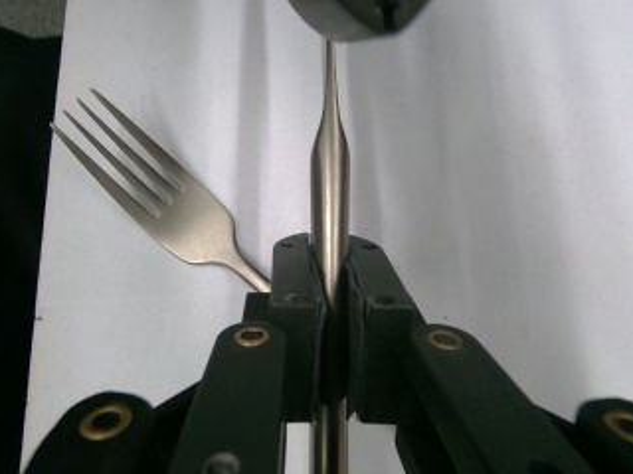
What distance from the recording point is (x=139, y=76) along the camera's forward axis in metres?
0.15

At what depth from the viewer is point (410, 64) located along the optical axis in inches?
6.61

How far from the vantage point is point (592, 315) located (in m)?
0.15

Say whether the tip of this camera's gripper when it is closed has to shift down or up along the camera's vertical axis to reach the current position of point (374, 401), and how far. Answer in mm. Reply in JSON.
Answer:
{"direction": "down", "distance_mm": 22}

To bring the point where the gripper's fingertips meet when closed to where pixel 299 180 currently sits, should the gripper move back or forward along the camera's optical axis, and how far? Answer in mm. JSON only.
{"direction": "forward", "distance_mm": 37}

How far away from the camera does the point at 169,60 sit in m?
0.16

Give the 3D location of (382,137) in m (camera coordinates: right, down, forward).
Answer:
(0.024, -0.036, 0.158)

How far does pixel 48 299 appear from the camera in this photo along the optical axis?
12.9 centimetres

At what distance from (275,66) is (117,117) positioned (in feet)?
0.20

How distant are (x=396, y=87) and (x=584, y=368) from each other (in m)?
0.12

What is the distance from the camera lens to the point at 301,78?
0.16 metres

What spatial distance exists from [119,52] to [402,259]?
12.8 cm

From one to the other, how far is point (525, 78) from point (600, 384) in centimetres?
11.3

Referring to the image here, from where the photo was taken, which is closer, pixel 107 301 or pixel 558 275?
pixel 107 301

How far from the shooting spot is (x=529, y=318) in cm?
14.8

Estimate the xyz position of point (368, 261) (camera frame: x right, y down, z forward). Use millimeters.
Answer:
(11, 5, 95)

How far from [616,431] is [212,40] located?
0.16 meters

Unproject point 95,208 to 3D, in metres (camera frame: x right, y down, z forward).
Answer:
(-0.074, -0.010, 0.138)

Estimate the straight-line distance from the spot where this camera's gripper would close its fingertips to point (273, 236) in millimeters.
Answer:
34

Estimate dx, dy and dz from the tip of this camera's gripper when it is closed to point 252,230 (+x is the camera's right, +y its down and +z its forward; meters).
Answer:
(-0.021, -0.009, 0.031)

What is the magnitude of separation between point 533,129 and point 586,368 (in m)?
0.09

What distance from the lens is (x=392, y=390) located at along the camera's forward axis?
7.5 cm

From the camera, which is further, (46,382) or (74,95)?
(74,95)

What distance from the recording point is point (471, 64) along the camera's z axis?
0.561ft

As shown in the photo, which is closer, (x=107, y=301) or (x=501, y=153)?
(x=107, y=301)
